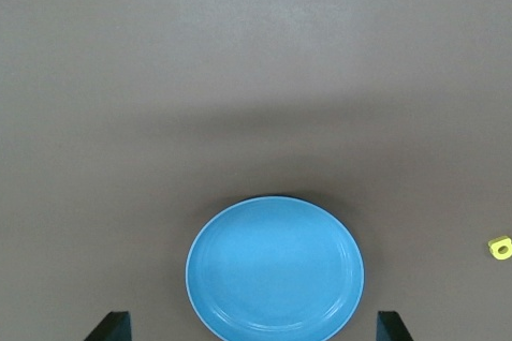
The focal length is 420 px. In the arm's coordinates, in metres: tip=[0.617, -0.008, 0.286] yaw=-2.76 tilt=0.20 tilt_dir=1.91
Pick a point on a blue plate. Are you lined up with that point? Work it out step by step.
Blue plate: at (274, 271)
Spot straight below the gripper: (273, 142)
Gap right in the picture: about -0.002 m
Gap up in the picture: about -0.151 m
Picture right, in the arm's axes = (cos(yaw), sin(yaw)) = (cos(-2.76), sin(-2.76)) = (-0.928, -0.372)
Picture up, in the arm's axes = (-sin(yaw), cos(yaw)) = (0.372, -0.928)
Move = gap right * picture right + gap up * picture up = -0.002 * (-0.928, -0.372) + (-0.151) * (0.372, -0.928) = (-0.054, 0.141) m
Target = tip + move = (0.617, -0.008) + (-0.054, 0.141) = (0.563, 0.133) m
Distance to move = sqrt((-0.054)^2 + 0.141^2) = 0.151 m
Lined up (within 0.02 m)? 0.151 >= 0.02, so no
